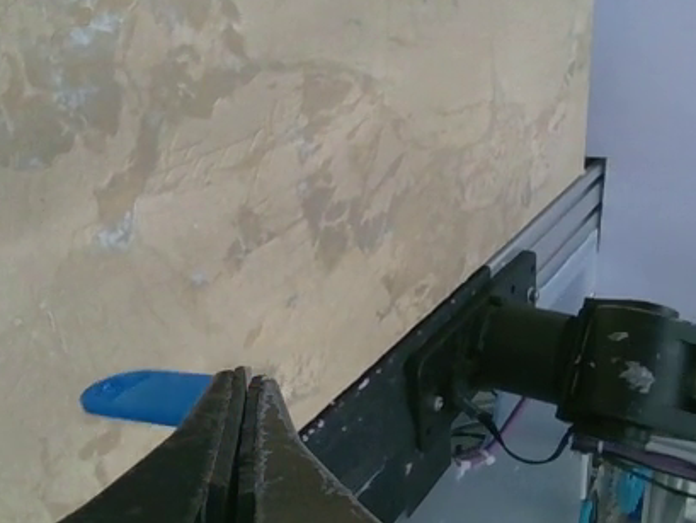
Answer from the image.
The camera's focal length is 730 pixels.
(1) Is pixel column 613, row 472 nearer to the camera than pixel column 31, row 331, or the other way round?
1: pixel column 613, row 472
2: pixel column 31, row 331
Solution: 2: pixel column 31, row 331
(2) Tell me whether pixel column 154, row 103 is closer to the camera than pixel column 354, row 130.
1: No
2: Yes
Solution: 2: Yes
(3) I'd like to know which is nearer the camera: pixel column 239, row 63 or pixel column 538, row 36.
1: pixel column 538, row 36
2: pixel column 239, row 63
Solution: 2: pixel column 239, row 63
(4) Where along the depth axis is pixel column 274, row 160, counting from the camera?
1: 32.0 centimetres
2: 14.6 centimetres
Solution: 1: 32.0 centimetres
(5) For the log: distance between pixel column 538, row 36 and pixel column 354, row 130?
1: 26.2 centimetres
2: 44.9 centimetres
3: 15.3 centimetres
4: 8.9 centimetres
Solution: 1: 26.2 centimetres
